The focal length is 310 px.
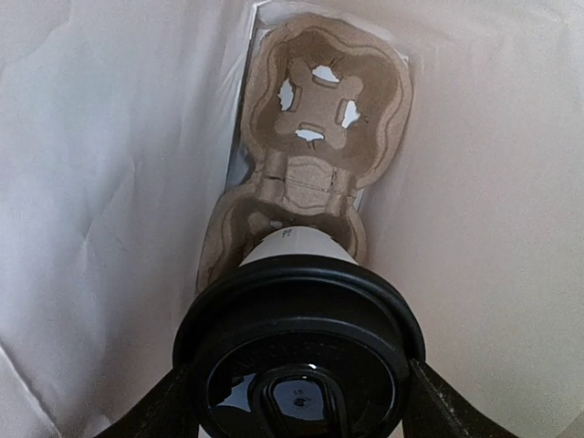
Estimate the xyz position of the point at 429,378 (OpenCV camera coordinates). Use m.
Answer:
(0.039, 0.047, 0.077)

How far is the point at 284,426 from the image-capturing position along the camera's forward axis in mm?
82

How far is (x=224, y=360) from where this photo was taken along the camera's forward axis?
0.254ft

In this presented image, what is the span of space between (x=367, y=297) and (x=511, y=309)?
9.9 centimetres

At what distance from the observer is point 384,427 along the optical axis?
8.3cm

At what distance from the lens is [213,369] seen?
0.077 meters

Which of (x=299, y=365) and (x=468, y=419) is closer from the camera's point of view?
(x=468, y=419)

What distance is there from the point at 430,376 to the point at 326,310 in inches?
1.53

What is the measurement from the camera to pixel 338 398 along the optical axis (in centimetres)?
7.9

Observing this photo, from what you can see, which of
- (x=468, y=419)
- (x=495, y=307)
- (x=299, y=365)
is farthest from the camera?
(x=495, y=307)

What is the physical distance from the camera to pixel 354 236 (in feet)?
0.684

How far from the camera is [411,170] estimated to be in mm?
196

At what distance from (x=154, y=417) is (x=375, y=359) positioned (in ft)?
0.202

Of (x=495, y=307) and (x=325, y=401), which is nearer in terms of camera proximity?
(x=325, y=401)

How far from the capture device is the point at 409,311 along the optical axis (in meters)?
0.091

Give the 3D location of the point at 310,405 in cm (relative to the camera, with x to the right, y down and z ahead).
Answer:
(0.4, 5.6, 8.1)

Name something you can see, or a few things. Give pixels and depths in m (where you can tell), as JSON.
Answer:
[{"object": "pulp carrier", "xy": [315, 137]}, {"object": "takeout coffee", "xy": [301, 365], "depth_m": 0.078}]

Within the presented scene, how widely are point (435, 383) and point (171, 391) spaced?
2.95 inches
